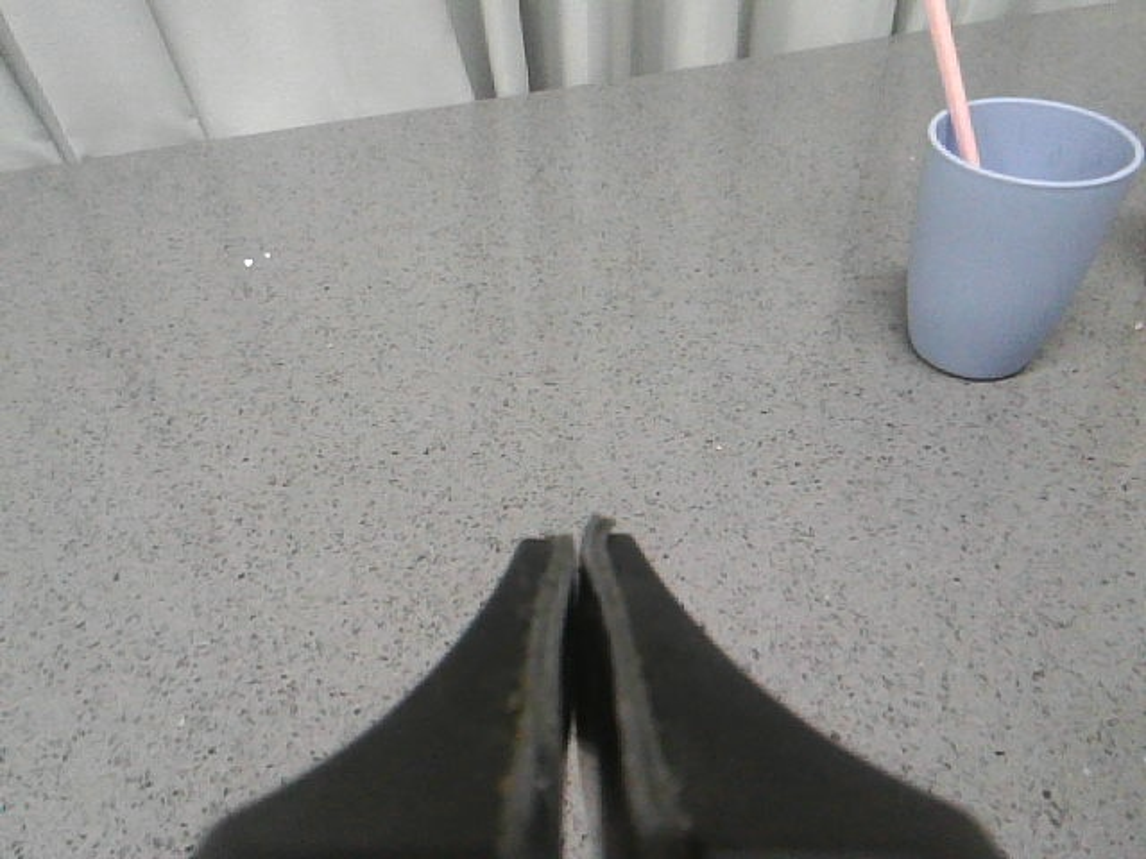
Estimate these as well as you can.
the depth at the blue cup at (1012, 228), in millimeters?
338 mm
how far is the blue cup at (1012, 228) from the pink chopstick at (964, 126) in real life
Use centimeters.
5.5 cm
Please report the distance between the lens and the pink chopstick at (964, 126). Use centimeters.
36.5 cm
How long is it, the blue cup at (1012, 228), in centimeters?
12.0 cm
